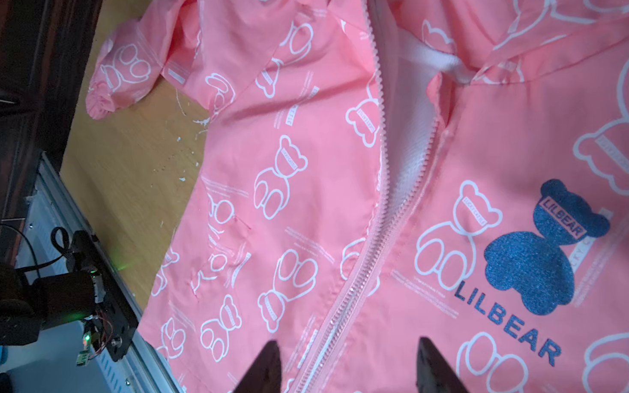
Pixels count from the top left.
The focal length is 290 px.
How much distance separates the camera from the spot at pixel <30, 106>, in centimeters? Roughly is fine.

55 cm

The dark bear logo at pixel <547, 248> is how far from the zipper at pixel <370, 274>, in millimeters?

112 mm

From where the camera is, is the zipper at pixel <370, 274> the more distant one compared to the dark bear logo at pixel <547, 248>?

yes

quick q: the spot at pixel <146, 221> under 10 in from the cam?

no

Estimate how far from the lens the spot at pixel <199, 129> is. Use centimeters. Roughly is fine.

34 cm

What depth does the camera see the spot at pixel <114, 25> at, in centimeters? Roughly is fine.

44 cm

